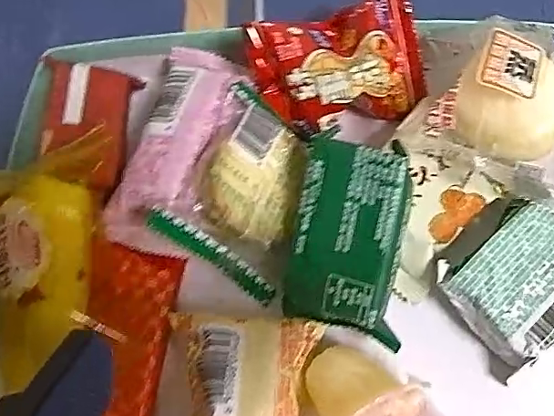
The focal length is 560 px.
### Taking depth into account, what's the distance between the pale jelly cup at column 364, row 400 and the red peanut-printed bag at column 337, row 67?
About 13.8 centimetres

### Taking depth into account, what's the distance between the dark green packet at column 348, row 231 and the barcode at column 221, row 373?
About 7.1 centimetres

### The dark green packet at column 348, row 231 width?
About 4.3 centimetres

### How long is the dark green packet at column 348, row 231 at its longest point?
About 6.9 centimetres

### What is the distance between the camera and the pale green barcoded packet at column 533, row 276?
About 21.3 centimetres

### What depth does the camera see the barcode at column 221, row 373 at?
About 18.6 centimetres

